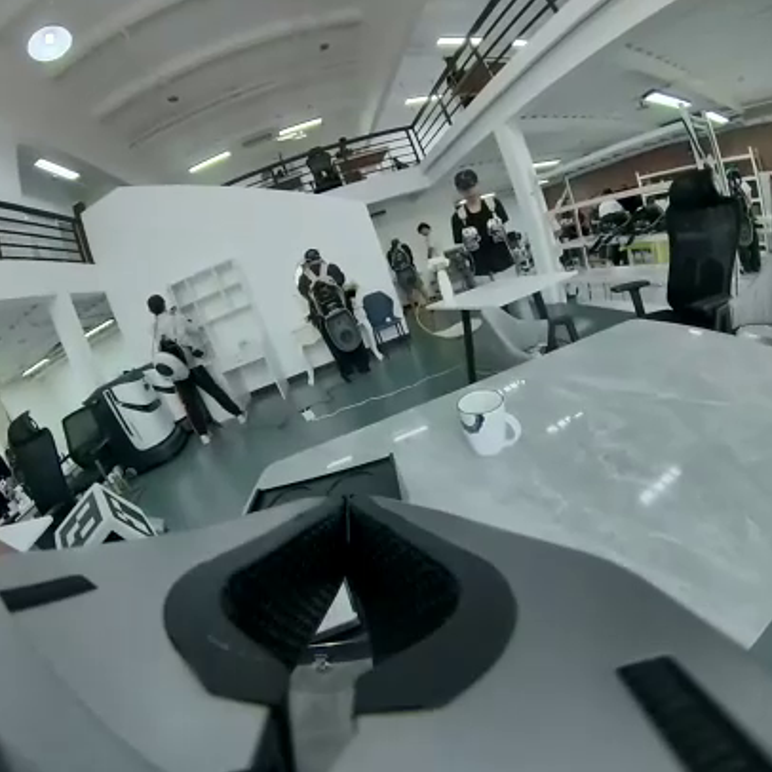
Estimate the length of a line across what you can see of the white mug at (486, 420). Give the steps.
Physical size: about 11.6 cm
Opposite edges: (469, 391), (503, 449)
Apparent size = sqrt((503 - 469)^2 + (449 - 391)^2) = 67 px
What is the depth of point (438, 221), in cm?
595.1
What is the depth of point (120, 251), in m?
3.340
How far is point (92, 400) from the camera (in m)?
2.482
